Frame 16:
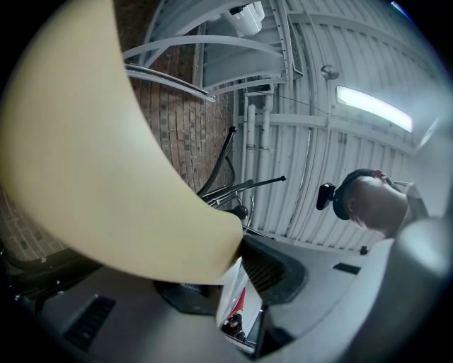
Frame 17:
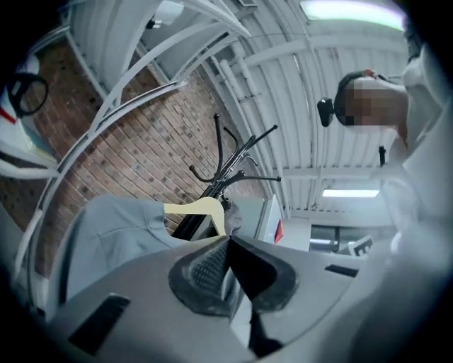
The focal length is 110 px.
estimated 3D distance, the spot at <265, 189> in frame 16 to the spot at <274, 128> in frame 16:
0.96 m
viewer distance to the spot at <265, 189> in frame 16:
1.71 m
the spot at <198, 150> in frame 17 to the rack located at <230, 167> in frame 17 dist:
0.60 m
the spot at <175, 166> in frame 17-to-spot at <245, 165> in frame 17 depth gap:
0.85 m
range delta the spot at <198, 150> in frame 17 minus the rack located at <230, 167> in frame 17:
0.48 m
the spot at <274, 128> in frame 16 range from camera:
1.39 m
